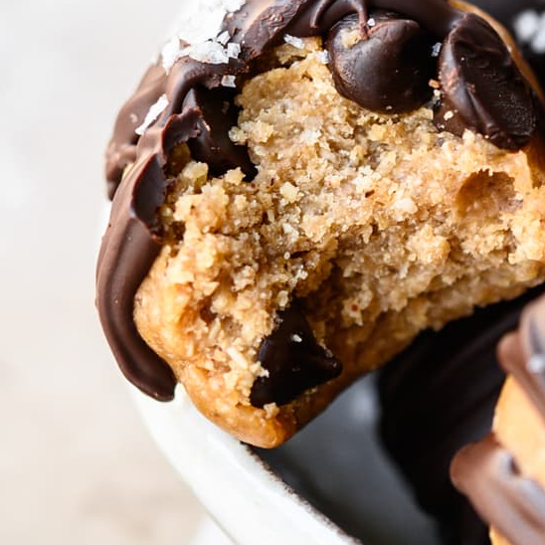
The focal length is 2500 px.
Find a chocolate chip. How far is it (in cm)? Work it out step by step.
Location: (483, 88)
Endpoints: (453, 25), (513, 150)
Apparent size = sqrt((513 - 453)**2 + (150 - 25)**2) = 139 px
Actual size ~ 1.0 cm
Depth = focal length * actual size / apparent size = 2500 * 1.0 / 139 = 18.0 cm
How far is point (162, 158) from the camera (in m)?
0.184
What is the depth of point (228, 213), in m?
0.186
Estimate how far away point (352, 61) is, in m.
0.186
